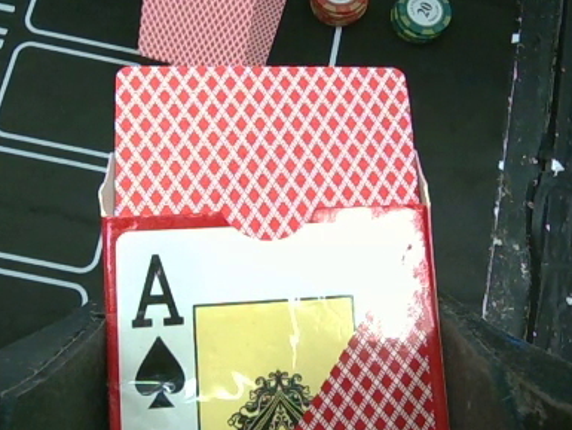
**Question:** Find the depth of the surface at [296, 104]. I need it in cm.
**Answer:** 12.3 centimetres or so.

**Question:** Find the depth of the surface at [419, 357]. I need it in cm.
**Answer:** 11.1 centimetres or so.

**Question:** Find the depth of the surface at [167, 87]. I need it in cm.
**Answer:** 12.0 centimetres or so.

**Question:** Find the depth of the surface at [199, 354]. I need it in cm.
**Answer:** 9.4 centimetres or so.

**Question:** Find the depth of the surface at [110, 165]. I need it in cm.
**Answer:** 11.5 centimetres or so.

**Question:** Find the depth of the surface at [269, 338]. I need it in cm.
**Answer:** 10.8 centimetres or so.

